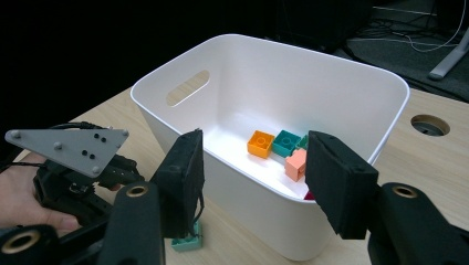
What's the orange brick at (260, 144)'s width in cm?
4 cm
Which is farther from the spot the photo was taken from, the teal brick at (284, 142) or the pink brick at (296, 163)?
the teal brick
Give me the depth of the orange brick at (260, 144). Measure in cm.
36 cm
